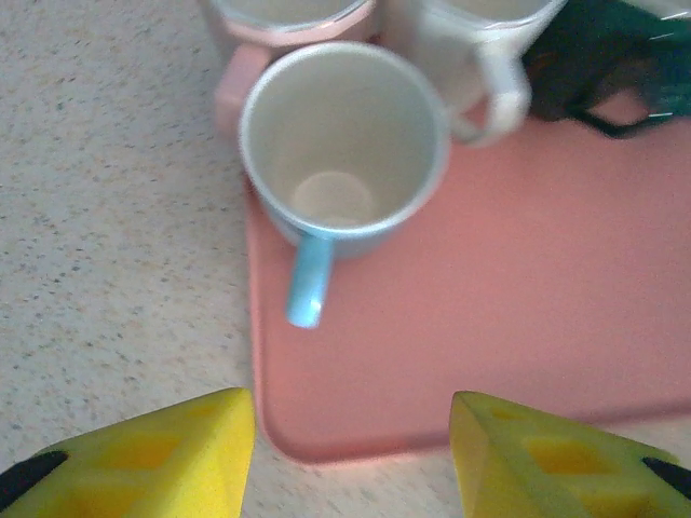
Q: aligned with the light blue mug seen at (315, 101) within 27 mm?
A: No.
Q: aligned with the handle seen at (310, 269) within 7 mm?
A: No.
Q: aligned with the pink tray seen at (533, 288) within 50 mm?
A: No.
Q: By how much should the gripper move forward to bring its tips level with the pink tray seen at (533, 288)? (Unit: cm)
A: 16.3 cm.
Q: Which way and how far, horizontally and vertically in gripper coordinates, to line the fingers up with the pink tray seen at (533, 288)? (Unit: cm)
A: Right: 11.5 cm, then down: 6.5 cm.
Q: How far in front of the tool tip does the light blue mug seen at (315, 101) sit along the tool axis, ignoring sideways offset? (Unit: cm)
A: 13.5 cm.
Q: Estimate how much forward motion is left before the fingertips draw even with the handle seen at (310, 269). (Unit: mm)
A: 77 mm.
